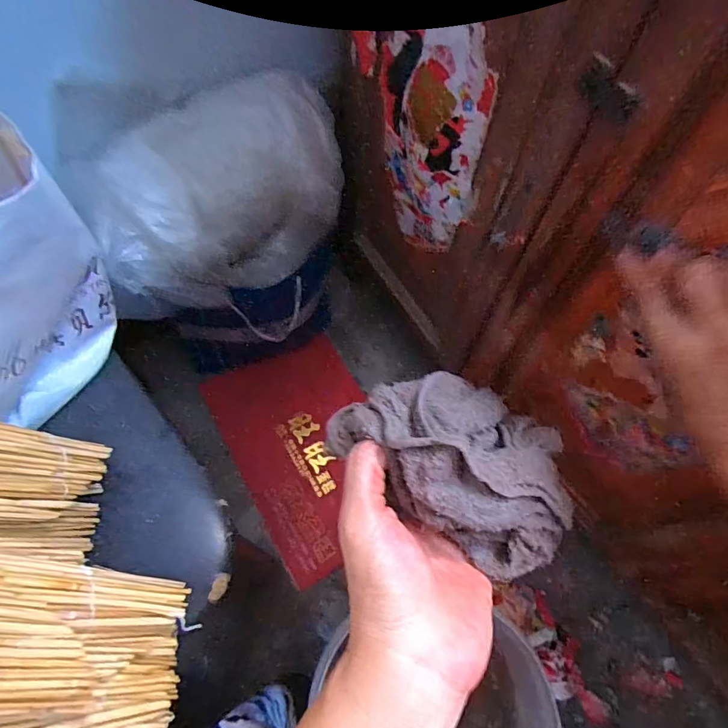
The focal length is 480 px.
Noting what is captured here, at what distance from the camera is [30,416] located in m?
0.401

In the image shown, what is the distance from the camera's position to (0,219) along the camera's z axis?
0.880 feet

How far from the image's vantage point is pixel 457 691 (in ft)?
0.710

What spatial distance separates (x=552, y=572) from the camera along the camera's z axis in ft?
2.406

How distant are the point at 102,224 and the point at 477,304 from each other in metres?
0.423

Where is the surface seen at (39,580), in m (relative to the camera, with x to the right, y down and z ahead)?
(-0.183, 0.122, 0.268)

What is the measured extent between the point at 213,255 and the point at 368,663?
17.96 inches

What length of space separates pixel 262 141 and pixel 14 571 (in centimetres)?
43.4

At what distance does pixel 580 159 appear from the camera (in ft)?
1.177

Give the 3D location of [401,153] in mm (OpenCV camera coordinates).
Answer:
(44, -250, 566)

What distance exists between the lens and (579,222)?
38.7 cm

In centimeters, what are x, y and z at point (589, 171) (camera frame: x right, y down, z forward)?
(17.0, -14.5, 35.8)

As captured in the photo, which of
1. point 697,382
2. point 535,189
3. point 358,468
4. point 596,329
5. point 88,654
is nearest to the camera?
point 358,468

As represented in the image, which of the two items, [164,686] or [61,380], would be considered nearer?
[164,686]

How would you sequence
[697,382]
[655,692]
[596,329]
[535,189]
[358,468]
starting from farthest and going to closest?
[655,692] → [596,329] → [535,189] → [697,382] → [358,468]

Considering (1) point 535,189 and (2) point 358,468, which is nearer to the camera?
(2) point 358,468

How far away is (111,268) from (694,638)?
0.924m

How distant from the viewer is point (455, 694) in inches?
8.49

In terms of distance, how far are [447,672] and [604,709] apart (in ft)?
2.210

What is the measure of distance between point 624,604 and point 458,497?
66.8 cm

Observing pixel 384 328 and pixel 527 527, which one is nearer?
pixel 527 527

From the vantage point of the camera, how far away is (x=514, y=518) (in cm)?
25.3

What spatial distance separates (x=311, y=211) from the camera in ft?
1.852
